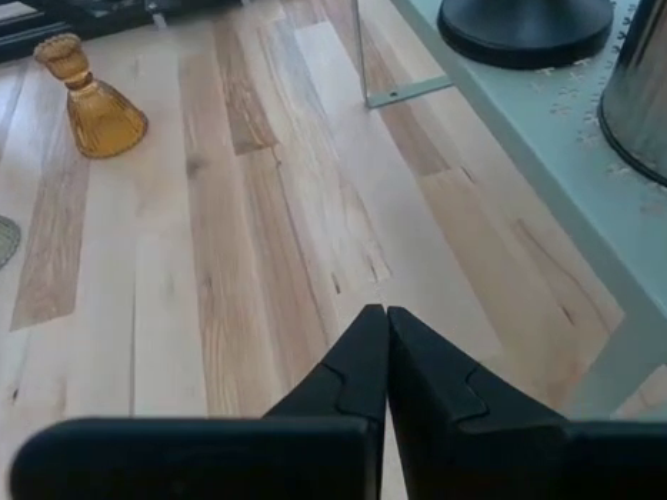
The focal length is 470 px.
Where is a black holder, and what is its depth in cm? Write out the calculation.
Pixel: (520, 27)
Edges: (439, 27), (610, 27)
Size in the image = 610 - 439 = 171 px
True size ≈ 6.4 cm
Distance = focal length · true size / size in the image = 470 · 6.4 / 171 = 17.6 cm
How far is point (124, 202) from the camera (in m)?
0.378
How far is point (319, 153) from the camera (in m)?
0.383
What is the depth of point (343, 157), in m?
0.377
